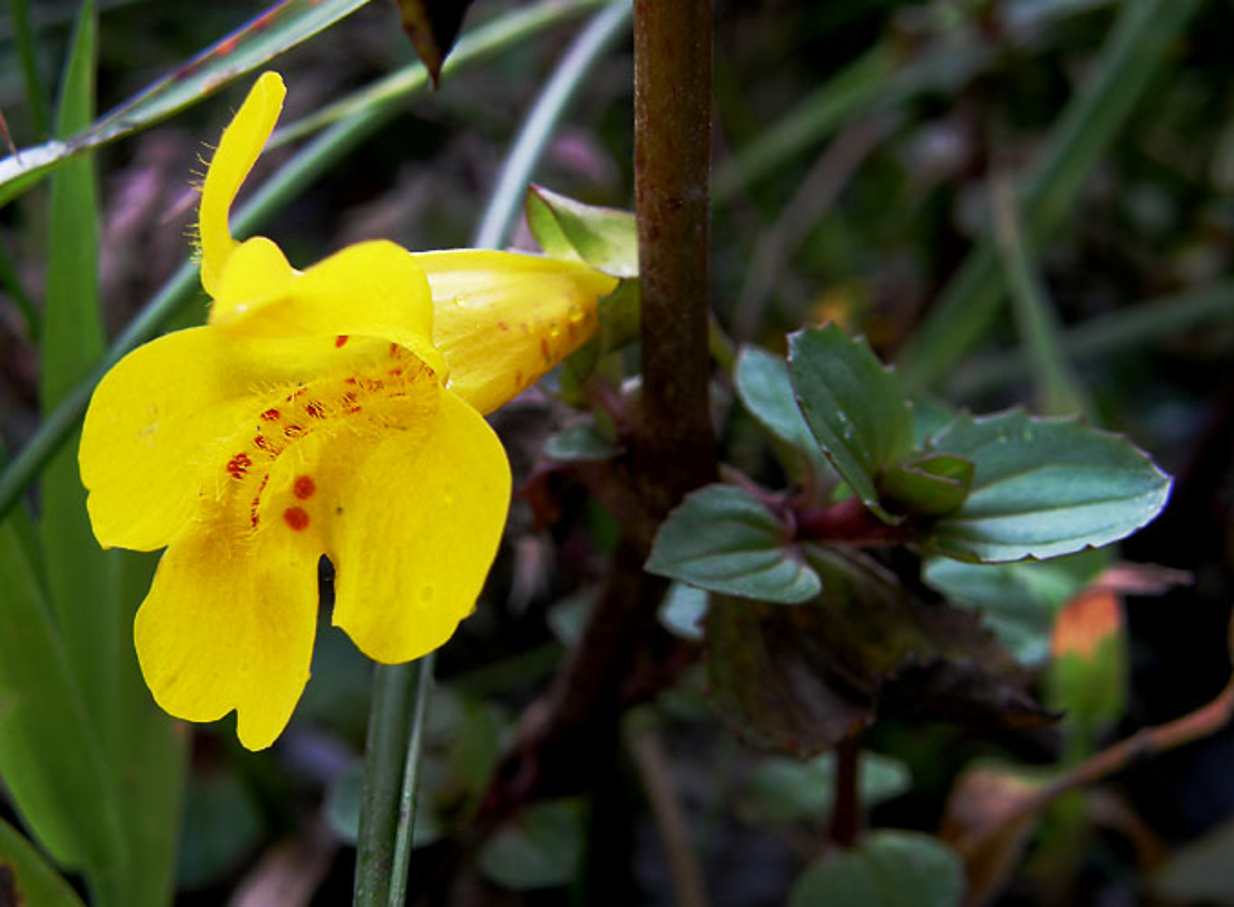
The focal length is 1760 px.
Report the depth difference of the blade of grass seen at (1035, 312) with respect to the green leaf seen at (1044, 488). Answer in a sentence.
In this image, the blade of grass seen at (1035, 312) is behind the green leaf seen at (1044, 488) by roughly 6.3 cm.
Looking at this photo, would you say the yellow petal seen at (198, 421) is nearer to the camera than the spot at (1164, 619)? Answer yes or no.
yes
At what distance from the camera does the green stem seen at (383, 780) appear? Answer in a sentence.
From where the picture was taken, the green stem seen at (383, 780) is about 10.2 cm away.
